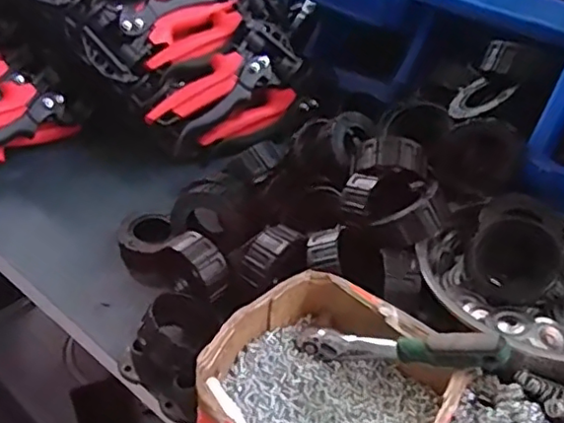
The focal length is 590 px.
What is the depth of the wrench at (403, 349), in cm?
42.4
